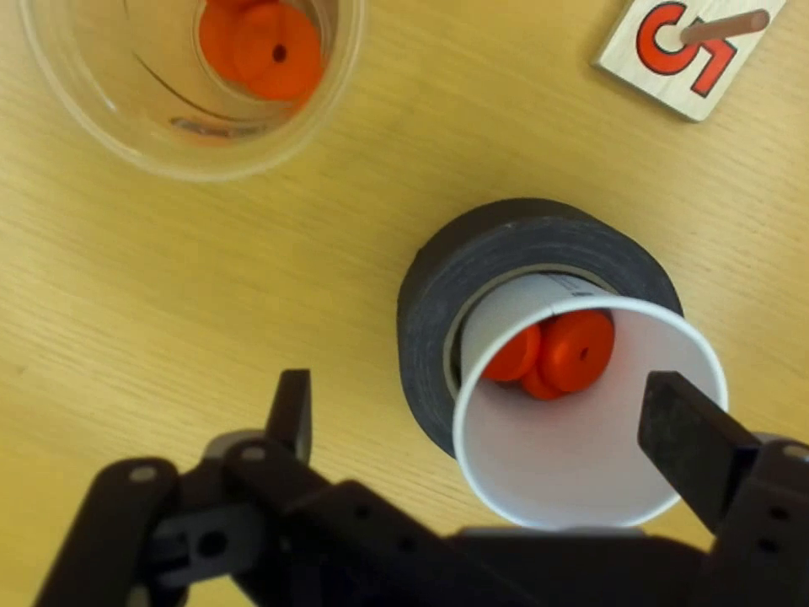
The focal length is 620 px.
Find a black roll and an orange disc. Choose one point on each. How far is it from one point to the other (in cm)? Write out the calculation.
Black roll: at (518, 237), depth ≈ 24.6 cm
Orange disc: at (579, 334), depth ≈ 25.8 cm
Offset across the image ≈ 4.8 cm
Depth offset = 25.8 - 24.6 = 1.2 cm
Total distance = sqrt(offset across the image^2 + depth offset^2) = sqrt(4.8^2 + 1.2^2) = 4.9 cm
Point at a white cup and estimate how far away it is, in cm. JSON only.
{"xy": [559, 470], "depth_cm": 24.0}
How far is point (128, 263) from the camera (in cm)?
30.6
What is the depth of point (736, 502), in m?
0.094
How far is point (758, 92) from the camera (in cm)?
27.1
